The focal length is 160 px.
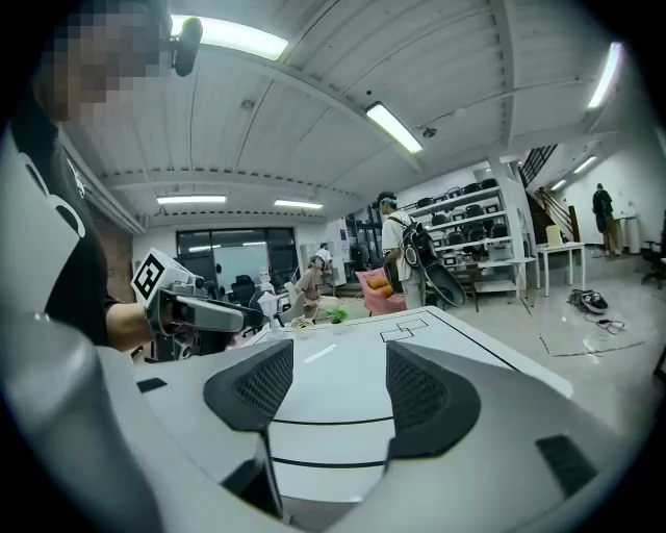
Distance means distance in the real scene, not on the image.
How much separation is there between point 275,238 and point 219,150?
3.468 m

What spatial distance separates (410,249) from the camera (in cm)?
130.8

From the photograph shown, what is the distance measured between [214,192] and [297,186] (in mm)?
1802

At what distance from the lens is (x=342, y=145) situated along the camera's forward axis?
221.4 cm

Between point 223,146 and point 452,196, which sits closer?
point 223,146

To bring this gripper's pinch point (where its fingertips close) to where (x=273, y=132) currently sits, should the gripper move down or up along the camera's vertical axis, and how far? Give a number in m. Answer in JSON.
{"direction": "up", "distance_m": 1.879}

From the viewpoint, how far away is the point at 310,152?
2.291 m

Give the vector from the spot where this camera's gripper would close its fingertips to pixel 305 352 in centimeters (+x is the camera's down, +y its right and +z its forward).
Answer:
(22.4, -8.7, 35.0)

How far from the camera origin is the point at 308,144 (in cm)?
207.9

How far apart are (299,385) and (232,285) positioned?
299.0 centimetres

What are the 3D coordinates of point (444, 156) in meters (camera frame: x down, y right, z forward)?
(-2.362, 2.386, 2.585)

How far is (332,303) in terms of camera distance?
7.493 ft

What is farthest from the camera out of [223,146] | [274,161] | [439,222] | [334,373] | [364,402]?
[439,222]

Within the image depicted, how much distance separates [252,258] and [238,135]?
354.0cm

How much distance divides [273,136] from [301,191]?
1465mm

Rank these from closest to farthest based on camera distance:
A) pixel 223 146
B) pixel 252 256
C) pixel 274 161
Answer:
pixel 223 146 → pixel 274 161 → pixel 252 256

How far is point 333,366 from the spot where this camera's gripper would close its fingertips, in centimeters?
33.3

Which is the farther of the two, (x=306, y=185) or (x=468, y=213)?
(x=306, y=185)

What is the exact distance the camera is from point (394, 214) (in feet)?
4.754

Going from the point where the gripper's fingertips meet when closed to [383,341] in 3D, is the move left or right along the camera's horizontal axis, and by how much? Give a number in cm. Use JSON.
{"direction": "right", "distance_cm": 15.6}

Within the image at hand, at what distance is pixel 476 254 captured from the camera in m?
2.913

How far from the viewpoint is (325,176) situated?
3132mm

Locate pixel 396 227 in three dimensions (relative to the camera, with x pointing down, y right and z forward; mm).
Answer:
(-359, 588, 1408)

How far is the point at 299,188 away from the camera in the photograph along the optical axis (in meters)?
3.190

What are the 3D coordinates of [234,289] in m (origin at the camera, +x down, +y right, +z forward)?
(0.461, -1.874, 2.621)

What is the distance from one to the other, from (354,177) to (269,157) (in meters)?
1.929

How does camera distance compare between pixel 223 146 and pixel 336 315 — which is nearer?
pixel 336 315
